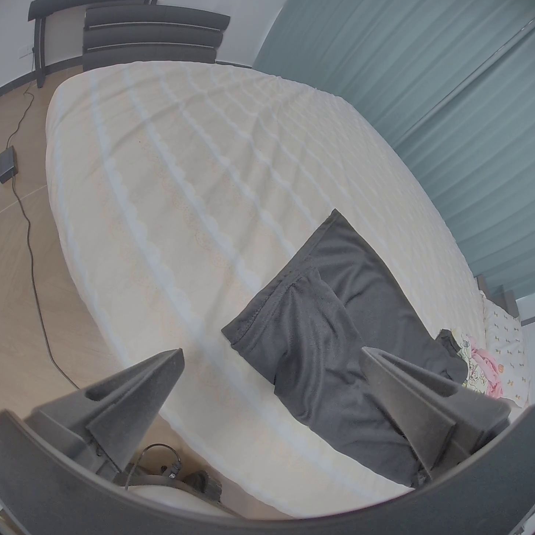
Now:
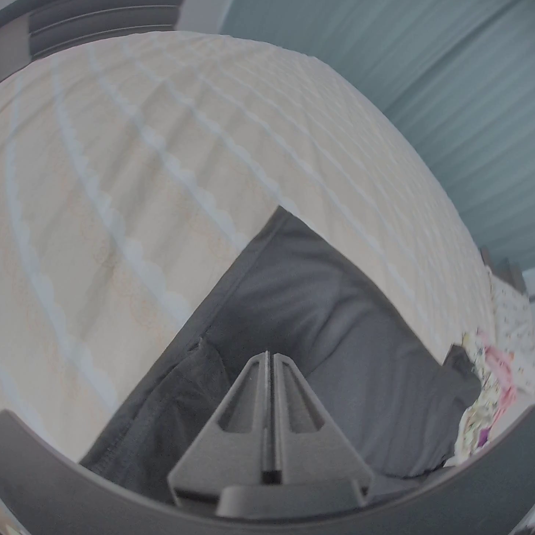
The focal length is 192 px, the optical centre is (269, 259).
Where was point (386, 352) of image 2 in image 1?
[391, 306]
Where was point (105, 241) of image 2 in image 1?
[250, 207]
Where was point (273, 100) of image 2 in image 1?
[320, 141]
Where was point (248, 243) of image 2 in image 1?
[320, 225]
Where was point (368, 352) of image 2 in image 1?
[381, 300]
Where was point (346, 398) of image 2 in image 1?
[371, 322]
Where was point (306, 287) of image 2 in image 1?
[348, 252]
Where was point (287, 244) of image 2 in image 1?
[338, 229]
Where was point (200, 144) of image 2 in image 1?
[288, 167]
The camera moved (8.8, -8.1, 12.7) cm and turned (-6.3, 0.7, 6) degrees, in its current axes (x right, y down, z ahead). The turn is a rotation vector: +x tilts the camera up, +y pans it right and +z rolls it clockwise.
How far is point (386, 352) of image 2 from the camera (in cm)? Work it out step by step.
Same point in image 1: (391, 306)
Lens distortion: too large to triangulate
Depth ≈ 18.8 cm
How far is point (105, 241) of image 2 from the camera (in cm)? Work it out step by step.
Same point in image 1: (250, 207)
Lens distortion: too large to triangulate
Depth ≈ 11.9 cm
